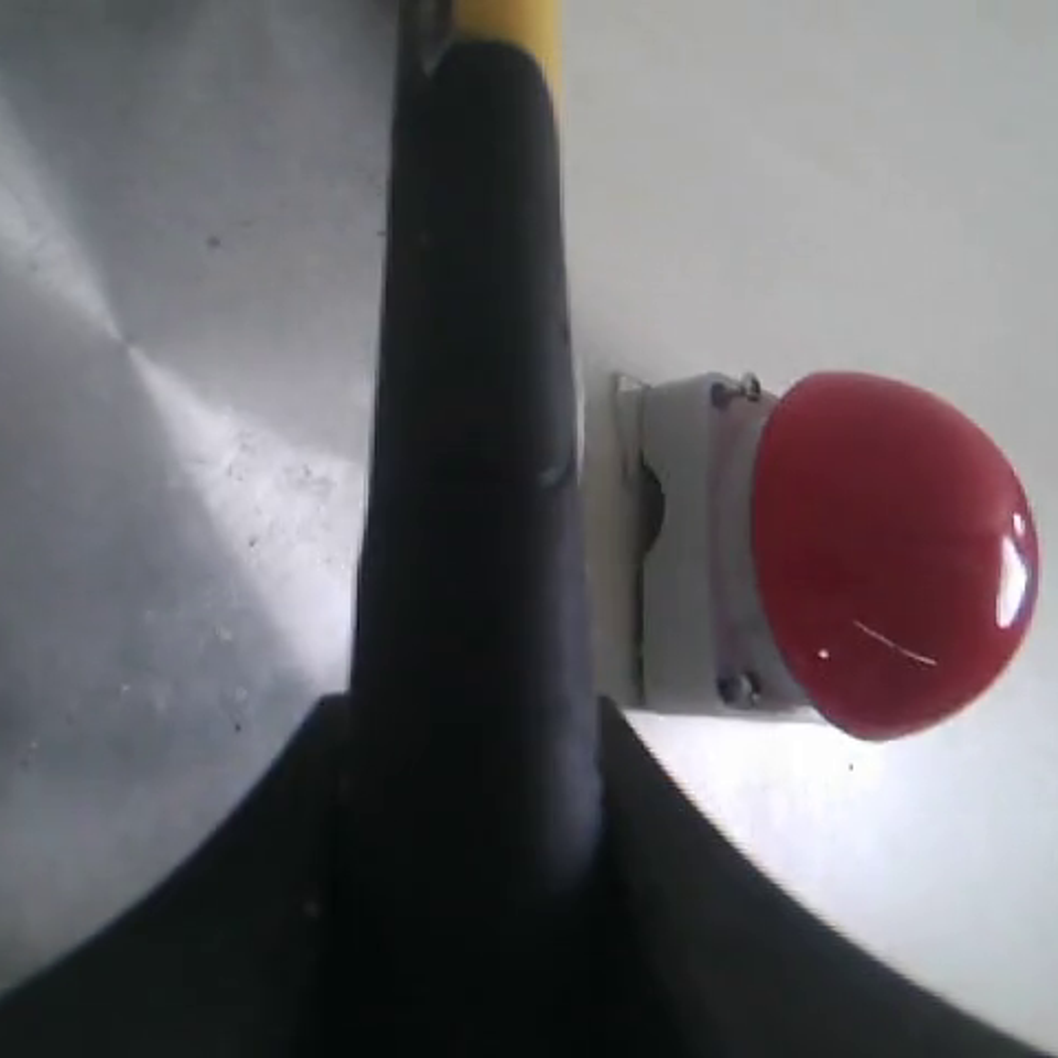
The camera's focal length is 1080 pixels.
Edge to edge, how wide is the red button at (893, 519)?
approx. 2.7 inches

